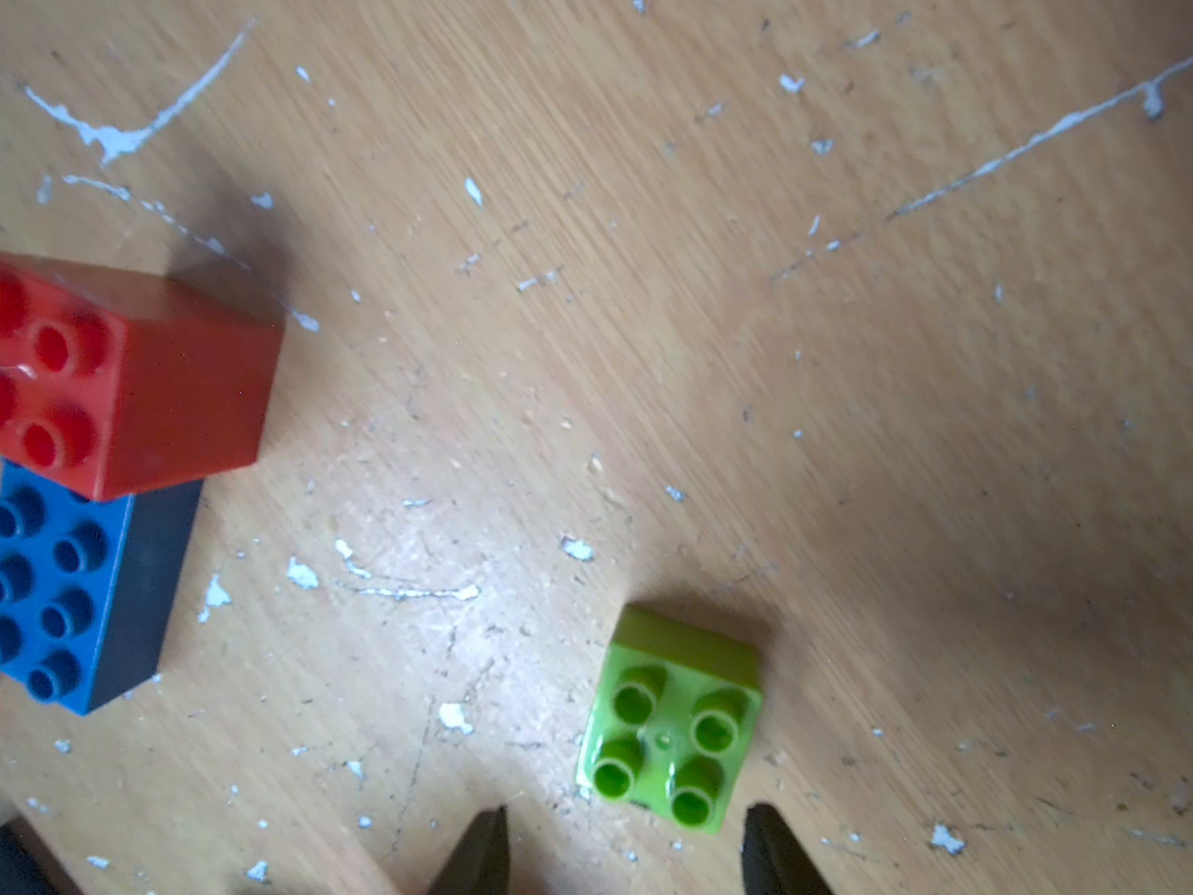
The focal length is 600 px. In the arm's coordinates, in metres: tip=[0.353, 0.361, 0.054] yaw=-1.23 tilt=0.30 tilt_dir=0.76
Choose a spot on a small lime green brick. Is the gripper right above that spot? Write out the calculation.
Small lime green brick: at (667, 719)
Going straight down, the gripper lands at: (628, 755)
Offset right in the picture ≈ 0.007 m
Offset up in the picture ≈ 0.006 m
Picture right, in the arm's axes = (cos(yaw), sin(yaw)) = (cos(-1.23), sin(-1.23)) = (0.334, -0.942)
Picture up, in the arm's axes = (-sin(yaw), cos(yaw)) = (0.942, 0.334)
Move = offset right * picture right + offset up * picture up = 0.007 * (0.334, -0.942) + 0.006 * (0.942, 0.334) = (0.008, -0.005) m
New position = tip + move = (0.353, 0.361) + (0.008, -0.005) = (0.361, 0.356) m
Distance to move = sqrt(0.008^2 + (-0.005)^2) = 0.009 m
Lined up (within 0.02 m)? 0.009 < 0.02, so yes
